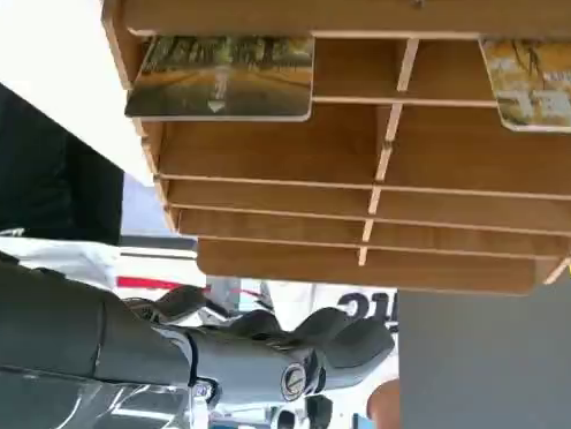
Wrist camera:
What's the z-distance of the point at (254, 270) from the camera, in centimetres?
29.5 centimetres
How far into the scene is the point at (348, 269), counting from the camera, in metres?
0.293 metres
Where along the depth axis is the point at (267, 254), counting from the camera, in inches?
11.6 inches
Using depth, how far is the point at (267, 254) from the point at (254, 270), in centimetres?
1.2 centimetres
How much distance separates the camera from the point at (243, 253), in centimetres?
29.6 centimetres
